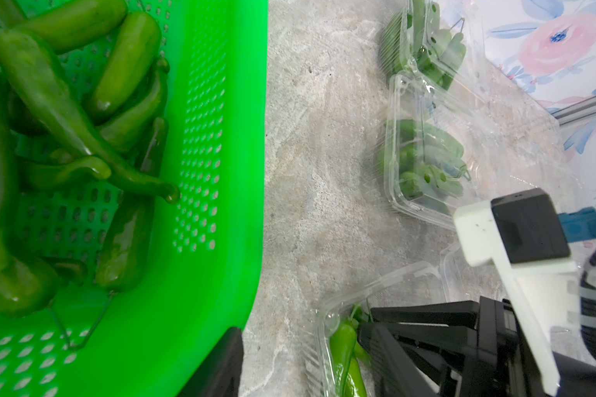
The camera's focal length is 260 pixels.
Quick check: fingertips to the curved green pepper at 30,62, along the approach axis, how far? In centimetres, please. Approx. 6.7 cm.
Which way must you shift to be aligned with the green basket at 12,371: left or right? Left.
Which way is the curved green pepper at 30,62, left or right of the gripper jaws? Left.
Robot, how far up or down in your own frame do you need to shift to line up with the curved green pepper at 30,62? In centimetres, please. 8.3 cm up.
For the tool to point directly at the green basket, does it move up or down in the camera picture? Down.
